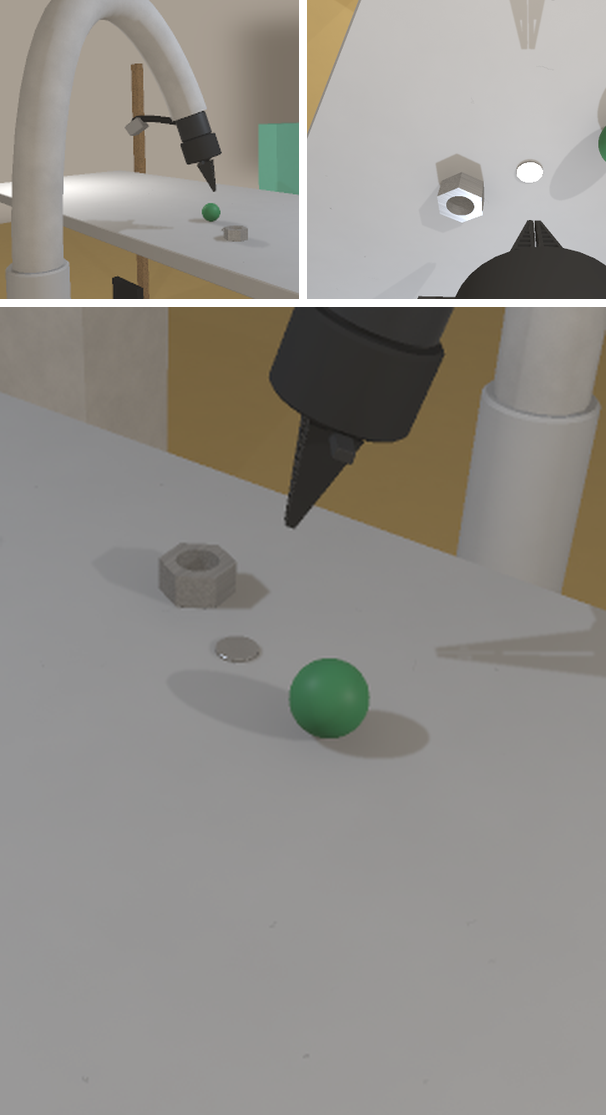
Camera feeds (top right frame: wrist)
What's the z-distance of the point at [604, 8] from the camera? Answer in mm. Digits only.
164
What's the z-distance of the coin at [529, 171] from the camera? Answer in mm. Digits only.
250
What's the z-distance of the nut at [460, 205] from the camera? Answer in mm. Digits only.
280
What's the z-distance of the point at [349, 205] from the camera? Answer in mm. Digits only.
315
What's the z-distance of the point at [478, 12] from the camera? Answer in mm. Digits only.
182
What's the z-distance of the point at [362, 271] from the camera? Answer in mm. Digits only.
387
